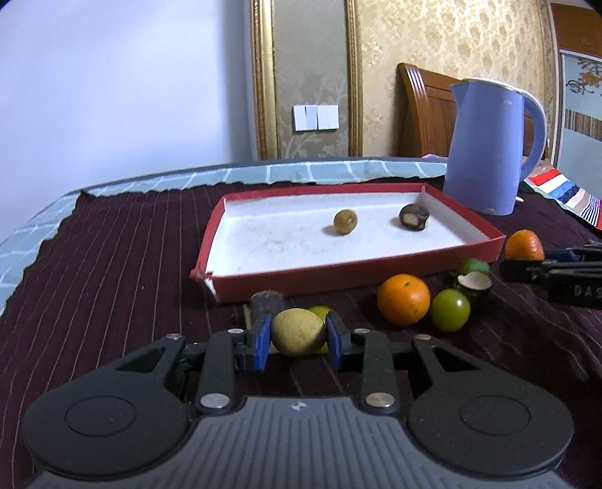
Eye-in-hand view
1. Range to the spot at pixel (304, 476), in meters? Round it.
0.04 m
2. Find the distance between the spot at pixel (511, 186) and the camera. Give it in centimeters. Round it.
38 cm
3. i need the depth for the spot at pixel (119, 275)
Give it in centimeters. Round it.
28 cm
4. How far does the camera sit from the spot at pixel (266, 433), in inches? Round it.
2 in
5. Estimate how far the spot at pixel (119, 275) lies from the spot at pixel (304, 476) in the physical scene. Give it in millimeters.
316 mm
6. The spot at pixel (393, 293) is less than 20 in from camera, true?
Yes
